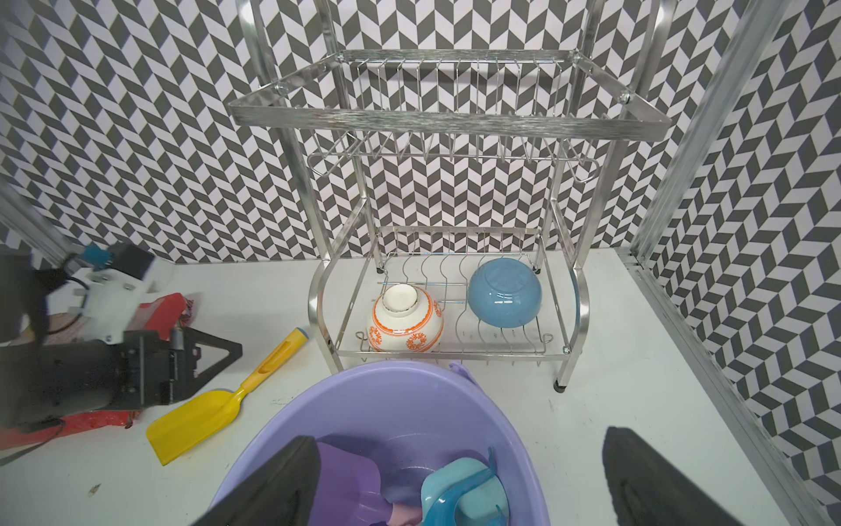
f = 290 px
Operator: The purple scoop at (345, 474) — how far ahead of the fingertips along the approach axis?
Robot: Looks like 0.092 m.
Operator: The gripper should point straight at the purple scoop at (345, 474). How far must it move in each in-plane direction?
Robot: It needs 0.087 m to the left and 0.169 m down.
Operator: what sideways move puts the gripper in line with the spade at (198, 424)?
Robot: 0.320 m to the left.
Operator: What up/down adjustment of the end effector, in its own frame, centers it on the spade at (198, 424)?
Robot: The up/down move of the end effector in its own frame that lines it up with the spade at (198, 424) is 0.241 m down.
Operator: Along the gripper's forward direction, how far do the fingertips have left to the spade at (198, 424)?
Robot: 0.193 m along the approach axis.
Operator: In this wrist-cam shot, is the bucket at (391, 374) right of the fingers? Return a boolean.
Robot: False
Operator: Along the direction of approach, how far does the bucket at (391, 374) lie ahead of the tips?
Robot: The bucket at (391, 374) is 0.127 m ahead.
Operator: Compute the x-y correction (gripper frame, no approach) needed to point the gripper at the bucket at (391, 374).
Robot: Aligning the claw with the bucket at (391, 374) in gripper coordinates takes 0.047 m to the left and 0.095 m down.
